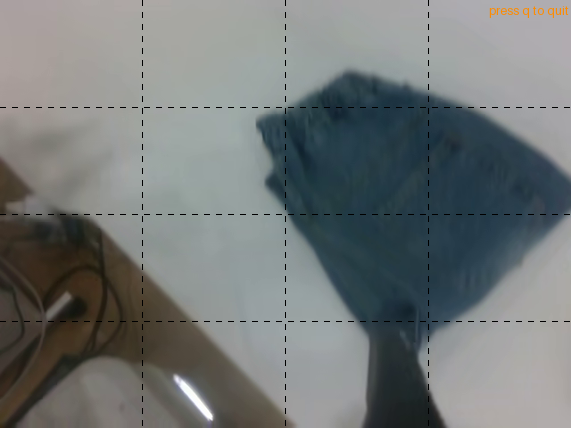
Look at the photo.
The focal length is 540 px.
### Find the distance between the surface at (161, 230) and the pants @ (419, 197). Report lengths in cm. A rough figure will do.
Around 27 centimeters.

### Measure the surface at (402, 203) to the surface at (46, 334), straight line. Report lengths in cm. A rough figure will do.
That's roughly 39 centimeters.

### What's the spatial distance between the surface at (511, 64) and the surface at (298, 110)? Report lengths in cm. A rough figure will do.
~23 centimeters

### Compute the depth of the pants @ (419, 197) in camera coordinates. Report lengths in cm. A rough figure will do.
Approximately 53 centimeters.

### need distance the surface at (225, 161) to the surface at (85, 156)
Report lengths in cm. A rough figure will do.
They're about 16 centimeters apart.

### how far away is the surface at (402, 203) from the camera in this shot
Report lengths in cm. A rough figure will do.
Roughly 53 centimeters from the viewpoint.

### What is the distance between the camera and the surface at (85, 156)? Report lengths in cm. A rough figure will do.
62 centimeters or so.

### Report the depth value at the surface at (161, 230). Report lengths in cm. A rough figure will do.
It's 58 centimeters away.

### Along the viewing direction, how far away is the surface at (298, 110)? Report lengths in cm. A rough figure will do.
The camera is 59 centimeters from the surface at (298, 110).

